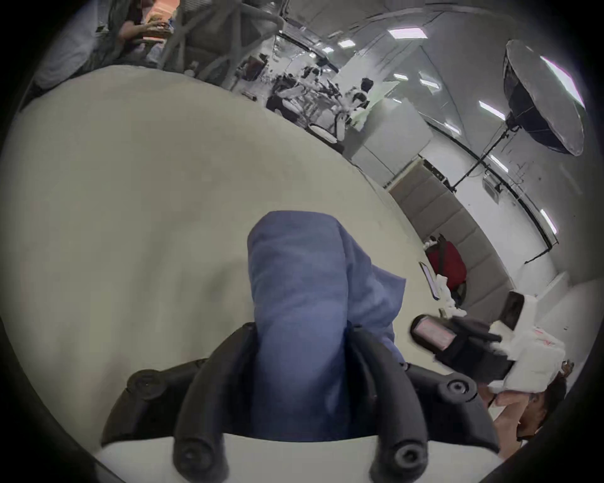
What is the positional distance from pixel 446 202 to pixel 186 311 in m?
1.227

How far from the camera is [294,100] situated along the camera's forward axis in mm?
2729

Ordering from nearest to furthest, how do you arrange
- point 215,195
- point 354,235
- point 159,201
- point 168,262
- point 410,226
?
point 168,262 < point 159,201 < point 215,195 < point 354,235 < point 410,226

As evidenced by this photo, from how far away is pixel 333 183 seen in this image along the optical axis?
19.41 inches

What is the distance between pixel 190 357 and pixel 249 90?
4.719 metres

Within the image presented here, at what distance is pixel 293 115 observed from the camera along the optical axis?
2816mm

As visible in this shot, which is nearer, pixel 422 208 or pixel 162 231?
pixel 162 231

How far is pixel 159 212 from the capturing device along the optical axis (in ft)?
0.450

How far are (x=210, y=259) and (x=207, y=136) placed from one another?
0.852 ft

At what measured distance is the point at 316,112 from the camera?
2.961m

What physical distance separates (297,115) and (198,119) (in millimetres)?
3325

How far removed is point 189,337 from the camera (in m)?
0.100

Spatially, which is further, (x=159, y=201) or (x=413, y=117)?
(x=413, y=117)

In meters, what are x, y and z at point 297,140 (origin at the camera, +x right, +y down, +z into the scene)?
(-0.019, -0.365, 0.580)

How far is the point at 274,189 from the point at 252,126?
0.290m

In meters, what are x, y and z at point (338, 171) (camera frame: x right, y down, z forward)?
(0.137, -0.270, 0.641)

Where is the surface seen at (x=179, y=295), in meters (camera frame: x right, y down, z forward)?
(-0.094, 0.041, 0.112)

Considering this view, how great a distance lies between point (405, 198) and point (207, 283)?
1.279 meters

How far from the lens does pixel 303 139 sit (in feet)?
2.133

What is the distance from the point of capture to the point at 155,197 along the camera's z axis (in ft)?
0.461

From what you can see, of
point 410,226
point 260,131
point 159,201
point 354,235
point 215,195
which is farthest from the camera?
point 410,226

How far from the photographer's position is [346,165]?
0.828m

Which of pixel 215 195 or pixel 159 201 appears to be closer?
pixel 159 201
